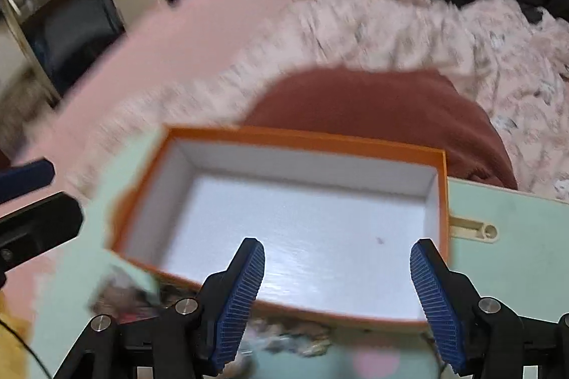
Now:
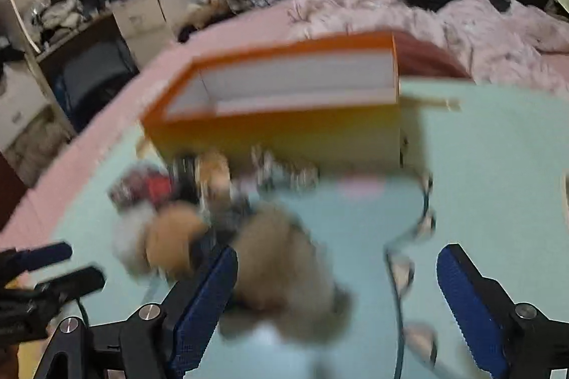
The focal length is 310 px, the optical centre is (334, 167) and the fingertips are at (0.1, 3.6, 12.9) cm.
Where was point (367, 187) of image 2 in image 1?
[380, 358]
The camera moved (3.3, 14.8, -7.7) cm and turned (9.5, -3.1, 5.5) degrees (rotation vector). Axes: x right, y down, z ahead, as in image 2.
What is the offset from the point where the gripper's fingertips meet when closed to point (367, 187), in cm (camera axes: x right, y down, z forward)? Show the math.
Match in image 1: (380, 358)
Lens distortion: too large to triangulate
Estimated depth ≈ 24.4 cm
Right of the camera = (x - centre x) · depth / focal length = (367 - 334) · 24.4 / 310 = 2.6 cm
Down from the camera = (y - centre y) · depth / focal length = (187 - 167) · 24.4 / 310 = 1.6 cm
From the fingertips = (right, down, depth) - fingertips = (2.6, 1.6, 24.4) - (0.1, 3.6, 12.9) = (2.5, -2.0, 11.5) cm
Between the fingers? no
